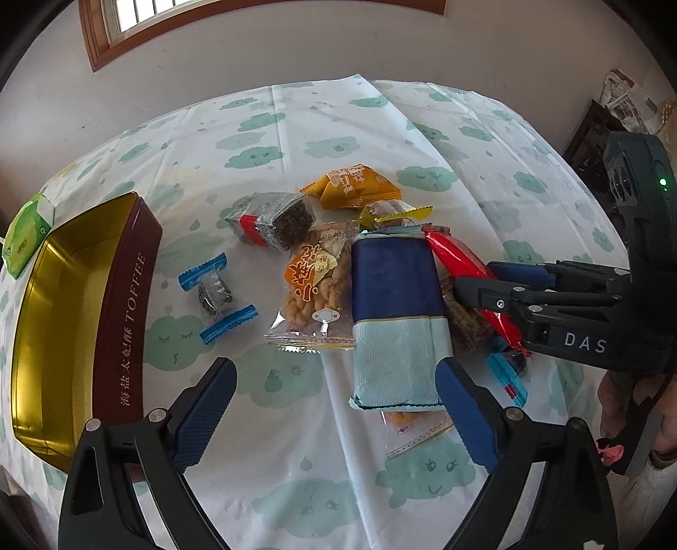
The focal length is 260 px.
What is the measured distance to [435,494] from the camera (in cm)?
11.9

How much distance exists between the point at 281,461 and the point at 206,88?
1255 mm

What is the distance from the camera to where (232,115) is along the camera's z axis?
325 mm

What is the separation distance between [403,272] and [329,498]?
0.148 metres

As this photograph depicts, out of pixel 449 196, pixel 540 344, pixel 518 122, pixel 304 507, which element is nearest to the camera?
pixel 540 344

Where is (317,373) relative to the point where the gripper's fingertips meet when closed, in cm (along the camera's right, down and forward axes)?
(-1.2, 1.9, 2.8)

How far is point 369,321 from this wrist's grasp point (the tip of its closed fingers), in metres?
0.026

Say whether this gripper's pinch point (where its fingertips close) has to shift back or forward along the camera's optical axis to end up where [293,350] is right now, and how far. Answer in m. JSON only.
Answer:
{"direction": "forward", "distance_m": 0.032}

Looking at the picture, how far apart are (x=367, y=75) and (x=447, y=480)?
4.307 ft

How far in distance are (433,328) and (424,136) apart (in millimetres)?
289

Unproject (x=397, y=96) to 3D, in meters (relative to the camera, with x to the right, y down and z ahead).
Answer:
(0.109, -0.347, 0.371)

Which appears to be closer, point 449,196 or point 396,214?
point 396,214

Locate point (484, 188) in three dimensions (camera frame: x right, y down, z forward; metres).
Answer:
(0.171, -0.115, 0.252)

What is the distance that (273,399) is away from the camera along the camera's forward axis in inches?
5.88

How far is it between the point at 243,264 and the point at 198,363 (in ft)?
0.272

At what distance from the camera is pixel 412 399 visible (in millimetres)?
117

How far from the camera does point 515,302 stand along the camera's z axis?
0.113 m

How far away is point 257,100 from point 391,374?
1.528 ft

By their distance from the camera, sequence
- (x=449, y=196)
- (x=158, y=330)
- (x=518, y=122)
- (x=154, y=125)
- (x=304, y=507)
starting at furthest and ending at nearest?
(x=518, y=122)
(x=154, y=125)
(x=449, y=196)
(x=158, y=330)
(x=304, y=507)

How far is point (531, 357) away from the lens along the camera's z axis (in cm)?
16.1

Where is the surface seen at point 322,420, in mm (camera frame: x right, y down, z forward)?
(-9, 81, 144)

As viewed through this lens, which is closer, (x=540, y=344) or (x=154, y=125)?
(x=540, y=344)

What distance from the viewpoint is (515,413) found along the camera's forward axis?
0.064 m

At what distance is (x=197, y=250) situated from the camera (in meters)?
0.200

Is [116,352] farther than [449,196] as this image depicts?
No

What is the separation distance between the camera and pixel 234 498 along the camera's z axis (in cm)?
11.5

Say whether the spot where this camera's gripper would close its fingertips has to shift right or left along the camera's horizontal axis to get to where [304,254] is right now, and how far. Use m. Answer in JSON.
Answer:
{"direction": "left", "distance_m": 0.021}
